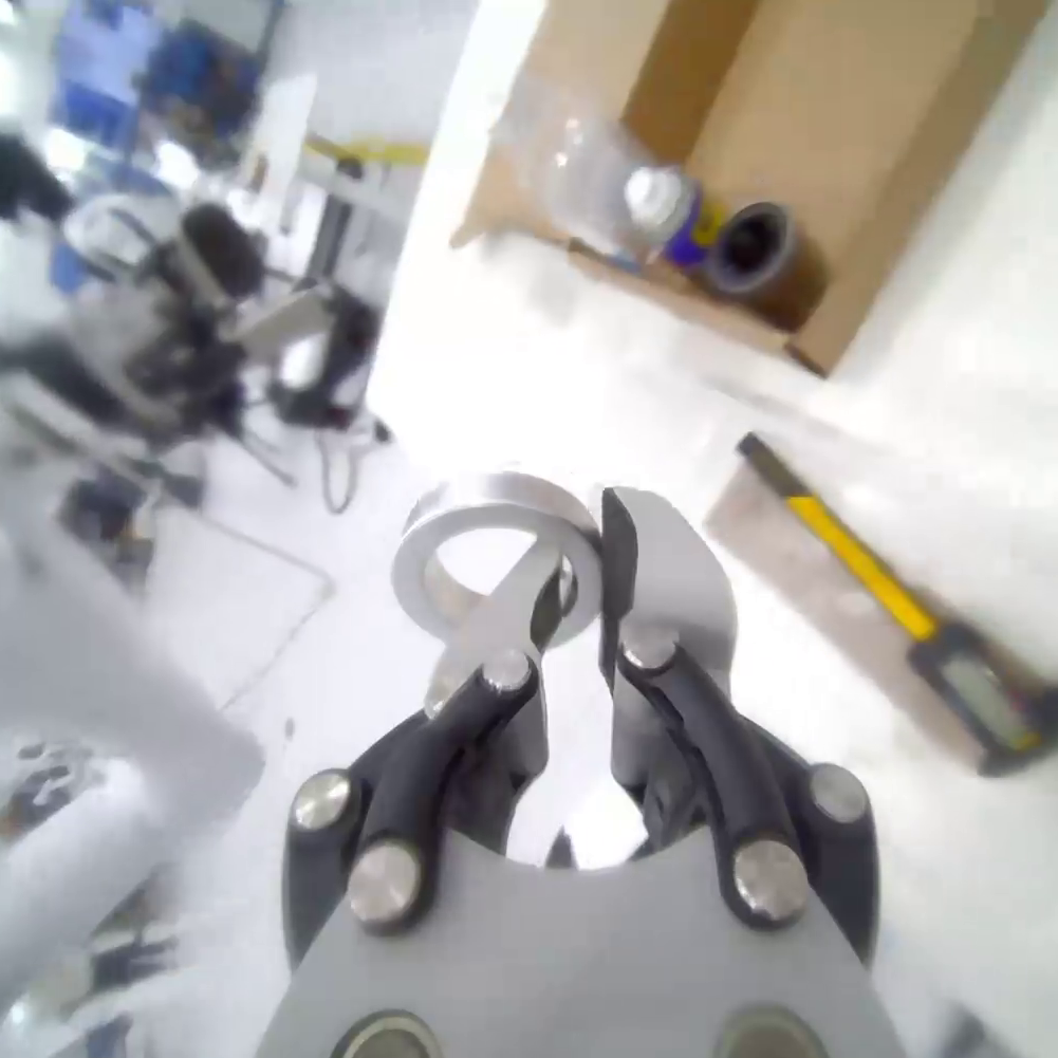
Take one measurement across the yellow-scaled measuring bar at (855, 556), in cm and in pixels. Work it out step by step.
Actual size ≈ 16.1 cm
Endpoints: (744, 439), (931, 636)
Size in pixels = √((931 − 744)² + (636 − 439)²) = 272 px
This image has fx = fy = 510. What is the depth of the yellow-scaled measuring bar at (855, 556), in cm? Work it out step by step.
Distance from the camera = focal length × actual size ÷ size in pixels = 510 × 16.1 ÷ 272 = 30.2 cm
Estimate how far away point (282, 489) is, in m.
3.024
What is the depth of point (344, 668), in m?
2.370
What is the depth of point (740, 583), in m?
0.351
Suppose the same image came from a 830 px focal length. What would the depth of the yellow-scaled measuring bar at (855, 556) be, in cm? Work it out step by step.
Distance from the camera = focal length × actual size ÷ size in pixels = 830 × 16.1 ÷ 272 = 49.1 cm
